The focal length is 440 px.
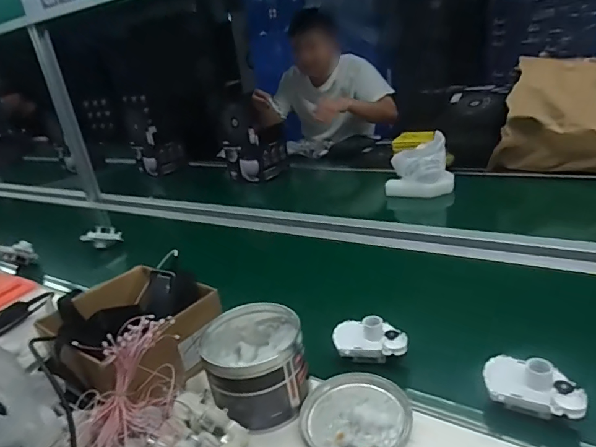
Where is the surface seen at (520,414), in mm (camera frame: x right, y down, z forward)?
(268, 229, 524)

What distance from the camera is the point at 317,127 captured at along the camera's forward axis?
2.04 m

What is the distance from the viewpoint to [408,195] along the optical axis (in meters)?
1.20

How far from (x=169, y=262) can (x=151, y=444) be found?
28.6 centimetres

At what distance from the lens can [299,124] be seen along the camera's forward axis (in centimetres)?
208.0

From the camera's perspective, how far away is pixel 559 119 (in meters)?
1.08

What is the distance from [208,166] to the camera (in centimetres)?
182.9

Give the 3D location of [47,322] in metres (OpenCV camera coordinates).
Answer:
(-0.380, 0.150, 0.666)

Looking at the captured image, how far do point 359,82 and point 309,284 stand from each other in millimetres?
882

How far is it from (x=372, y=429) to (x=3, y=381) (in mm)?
408

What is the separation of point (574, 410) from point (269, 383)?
32.8 centimetres

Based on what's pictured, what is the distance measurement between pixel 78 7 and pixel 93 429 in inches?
48.75

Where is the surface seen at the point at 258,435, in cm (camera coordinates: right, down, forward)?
(-4.7, 25.3, 52.3)

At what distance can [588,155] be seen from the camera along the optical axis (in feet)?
3.54

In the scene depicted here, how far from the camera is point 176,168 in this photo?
1.91 m

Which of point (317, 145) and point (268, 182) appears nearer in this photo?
point (268, 182)

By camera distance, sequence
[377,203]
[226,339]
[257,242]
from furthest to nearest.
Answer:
[377,203]
[257,242]
[226,339]

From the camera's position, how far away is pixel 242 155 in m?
1.57

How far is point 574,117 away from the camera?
3.548ft

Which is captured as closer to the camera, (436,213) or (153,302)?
(153,302)

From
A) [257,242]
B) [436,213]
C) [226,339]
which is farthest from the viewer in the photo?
[257,242]

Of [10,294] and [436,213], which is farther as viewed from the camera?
[436,213]

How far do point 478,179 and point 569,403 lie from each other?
83.2 cm
